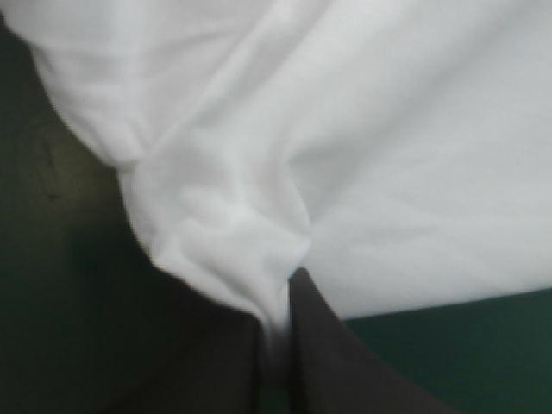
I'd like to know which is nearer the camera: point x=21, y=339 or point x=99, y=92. Point x=99, y=92 is the nearer one.
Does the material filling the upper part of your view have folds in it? Yes, it has several soft folds.
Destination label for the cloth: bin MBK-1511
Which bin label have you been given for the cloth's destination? The cloth should go to bin MBK-1511.
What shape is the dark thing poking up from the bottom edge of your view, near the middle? Tapered, narrowing to a point
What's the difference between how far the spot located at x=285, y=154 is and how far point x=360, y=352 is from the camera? The gap is 40 mm.
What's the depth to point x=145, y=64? 106 mm, roughly.
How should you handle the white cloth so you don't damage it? Pinch it gently and lift it slowly so that it doesn't snag or tear.
